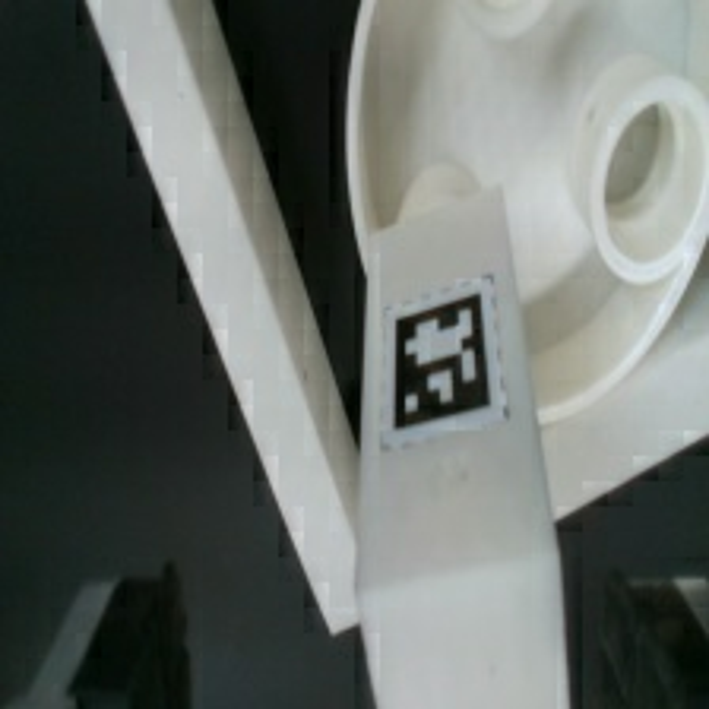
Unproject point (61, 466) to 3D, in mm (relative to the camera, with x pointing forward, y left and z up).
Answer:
(213, 127, -28)

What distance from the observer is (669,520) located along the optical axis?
0.20 metres

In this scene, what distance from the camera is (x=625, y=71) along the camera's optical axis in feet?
0.45

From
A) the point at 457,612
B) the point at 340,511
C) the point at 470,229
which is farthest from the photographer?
the point at 340,511

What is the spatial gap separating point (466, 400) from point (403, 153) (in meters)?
0.07

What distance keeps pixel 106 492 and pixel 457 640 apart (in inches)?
7.04

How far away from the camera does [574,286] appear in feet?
0.53

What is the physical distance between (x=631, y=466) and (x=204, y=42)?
14.9 centimetres

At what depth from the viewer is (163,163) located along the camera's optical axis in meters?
0.14

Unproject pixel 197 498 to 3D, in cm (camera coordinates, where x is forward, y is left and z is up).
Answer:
(21.3, 6.9, -3.6)

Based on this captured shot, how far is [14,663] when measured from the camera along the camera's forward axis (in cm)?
25.0

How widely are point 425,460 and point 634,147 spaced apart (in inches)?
4.03

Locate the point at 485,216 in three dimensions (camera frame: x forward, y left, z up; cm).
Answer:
(12.4, -3.1, 1.8)

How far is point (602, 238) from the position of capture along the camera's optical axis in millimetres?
139

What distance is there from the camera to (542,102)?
15.0cm

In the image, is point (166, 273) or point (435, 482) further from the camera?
point (166, 273)

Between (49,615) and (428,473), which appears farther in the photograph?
(49,615)

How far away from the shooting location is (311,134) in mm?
167

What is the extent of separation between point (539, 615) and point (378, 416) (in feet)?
0.12

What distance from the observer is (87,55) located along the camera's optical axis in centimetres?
16.6

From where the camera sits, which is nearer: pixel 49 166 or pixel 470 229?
pixel 470 229

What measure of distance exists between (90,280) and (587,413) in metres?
0.18

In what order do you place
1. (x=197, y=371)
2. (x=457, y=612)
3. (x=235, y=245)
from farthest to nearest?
(x=197, y=371), (x=235, y=245), (x=457, y=612)
